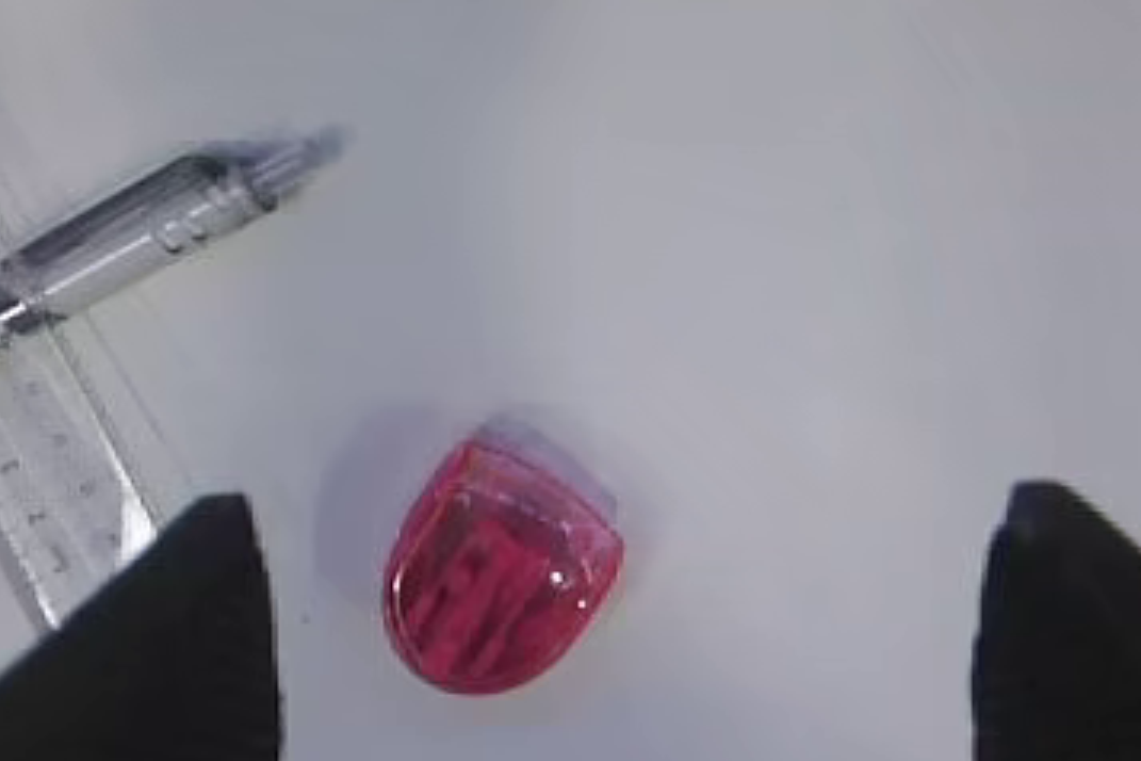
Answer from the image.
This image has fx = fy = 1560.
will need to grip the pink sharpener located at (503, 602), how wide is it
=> 3.8 cm
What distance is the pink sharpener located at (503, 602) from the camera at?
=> 27.9 cm
